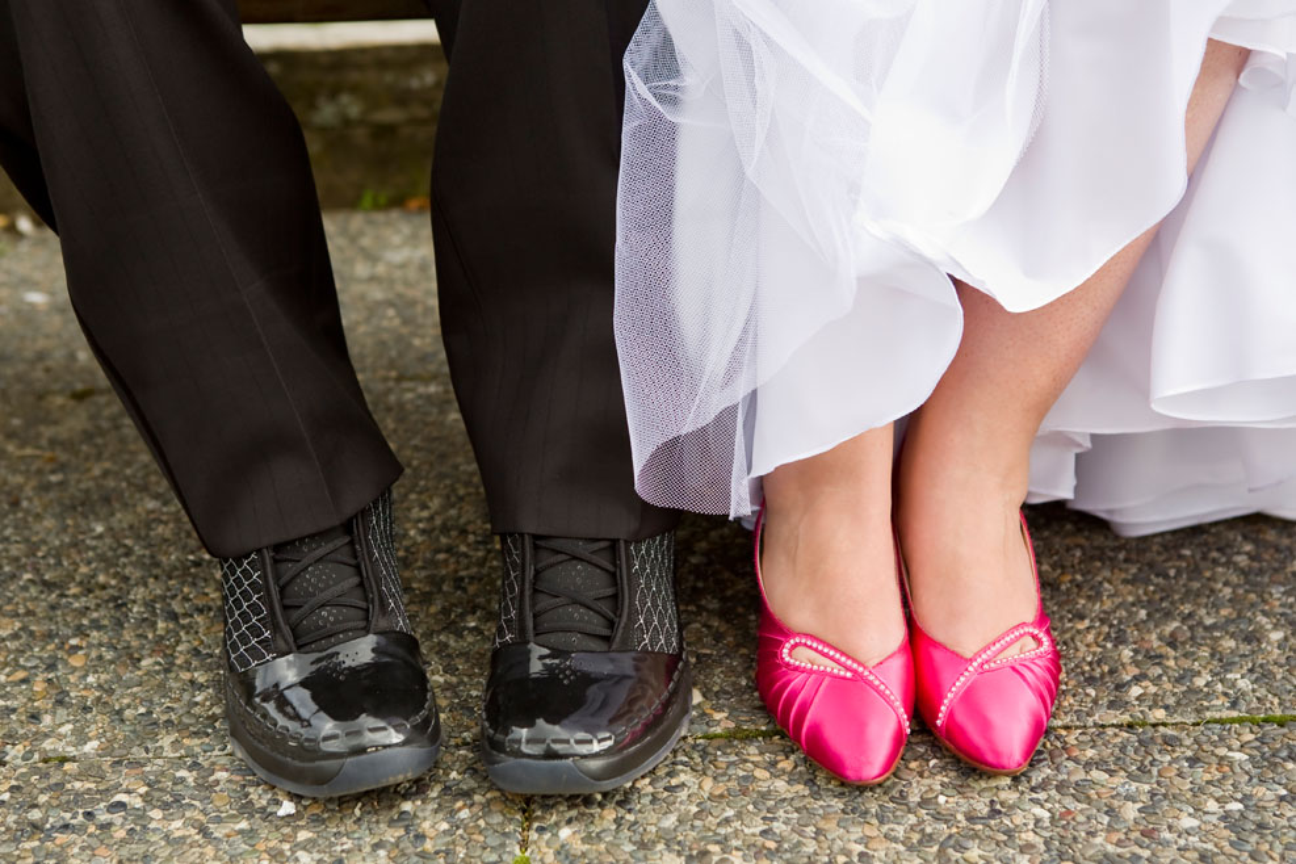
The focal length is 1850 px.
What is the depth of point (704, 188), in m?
0.958
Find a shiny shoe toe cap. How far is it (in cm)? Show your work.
Pixel: (340, 696)
Endpoints: (238, 704), (430, 693)
Apparent span = √((430 − 238)² + (704 − 693)²) = 192 px
Physical span ≈ 10.2 cm
Depth = focal length × physical span ÷ apparent span = 1850 × 10.2 ÷ 192 = 98.3 cm
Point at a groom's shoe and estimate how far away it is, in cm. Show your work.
Pixel: (326, 662)
Endpoints: (310, 536), (344, 793)
Apparent span = √((344 − 310)² + (793 − 536)²) = 259 px
Physical span ≈ 14.0 cm
Depth = focal length × physical span ÷ apparent span = 1850 × 14.0 ÷ 259 = 100.0 cm
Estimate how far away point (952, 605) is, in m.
1.046
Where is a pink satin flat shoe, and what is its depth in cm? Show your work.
Pixel: (835, 699)
Endpoints: (756, 520), (896, 764)
Apparent span = √((896 − 756)² + (764 − 520)²) = 281 px
Physical span ≈ 15.4 cm
Depth = focal length × physical span ÷ apparent span = 1850 × 15.4 ÷ 281 = 101.4 cm
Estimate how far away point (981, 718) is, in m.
1.000
